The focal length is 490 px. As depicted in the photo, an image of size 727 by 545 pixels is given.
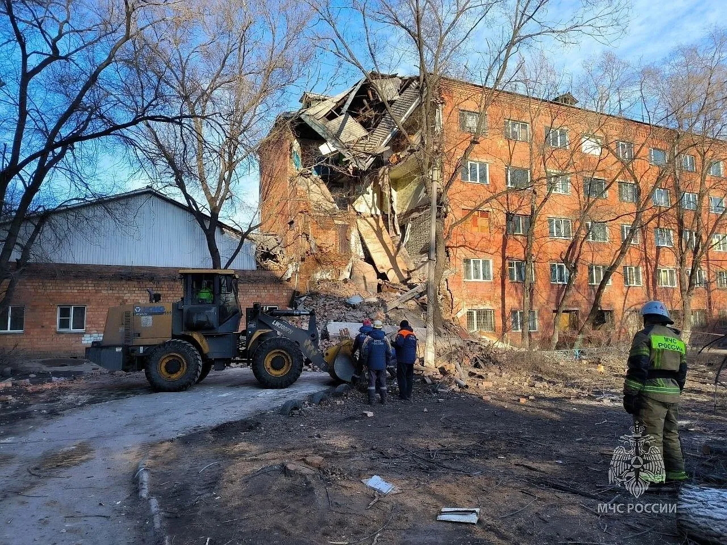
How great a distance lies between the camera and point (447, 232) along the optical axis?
1977 centimetres

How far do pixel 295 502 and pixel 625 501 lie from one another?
3.12 m

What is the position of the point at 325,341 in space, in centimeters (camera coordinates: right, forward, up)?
(-126, 1641, -231)

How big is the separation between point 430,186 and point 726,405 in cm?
940

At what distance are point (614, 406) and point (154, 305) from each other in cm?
1056

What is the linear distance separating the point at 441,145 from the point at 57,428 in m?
13.4

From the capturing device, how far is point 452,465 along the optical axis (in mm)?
5781

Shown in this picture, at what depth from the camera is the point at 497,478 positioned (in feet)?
17.2

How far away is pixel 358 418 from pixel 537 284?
66.1ft

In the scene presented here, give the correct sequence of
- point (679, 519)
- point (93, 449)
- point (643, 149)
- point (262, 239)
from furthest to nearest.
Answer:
point (643, 149) → point (262, 239) → point (93, 449) → point (679, 519)

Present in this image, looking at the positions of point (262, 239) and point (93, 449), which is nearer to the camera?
point (93, 449)

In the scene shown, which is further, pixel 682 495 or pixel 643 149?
pixel 643 149

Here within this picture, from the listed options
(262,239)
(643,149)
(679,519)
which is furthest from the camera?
(643,149)

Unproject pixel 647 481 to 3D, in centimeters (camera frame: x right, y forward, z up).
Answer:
(281, 485, -206)

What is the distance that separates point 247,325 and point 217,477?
641 cm

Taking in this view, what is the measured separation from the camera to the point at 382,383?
33.0 ft

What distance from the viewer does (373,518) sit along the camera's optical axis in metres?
4.36

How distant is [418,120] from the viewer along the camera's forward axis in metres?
22.9

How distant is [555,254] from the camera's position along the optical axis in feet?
88.1

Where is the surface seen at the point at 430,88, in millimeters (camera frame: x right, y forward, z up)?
(2290, 16703, 6252)

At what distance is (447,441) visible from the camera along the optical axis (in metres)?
6.96

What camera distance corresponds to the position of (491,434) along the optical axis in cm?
739

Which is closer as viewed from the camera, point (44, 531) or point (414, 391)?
point (44, 531)
